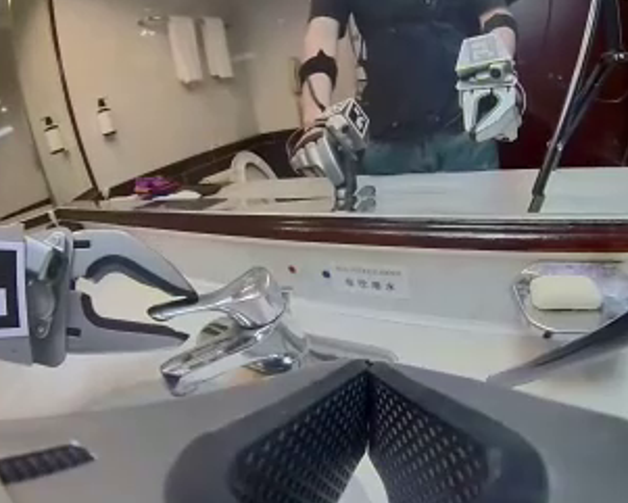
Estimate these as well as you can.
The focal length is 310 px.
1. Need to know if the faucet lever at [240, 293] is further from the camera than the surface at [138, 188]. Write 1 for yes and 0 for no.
0
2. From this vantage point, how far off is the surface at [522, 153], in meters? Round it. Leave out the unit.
1.01
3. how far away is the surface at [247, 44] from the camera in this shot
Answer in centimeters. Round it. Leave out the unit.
175
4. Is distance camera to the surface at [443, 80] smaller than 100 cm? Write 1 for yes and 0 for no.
1
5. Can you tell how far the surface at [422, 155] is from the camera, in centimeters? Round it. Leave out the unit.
84
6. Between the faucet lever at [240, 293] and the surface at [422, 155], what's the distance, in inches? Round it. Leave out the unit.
29
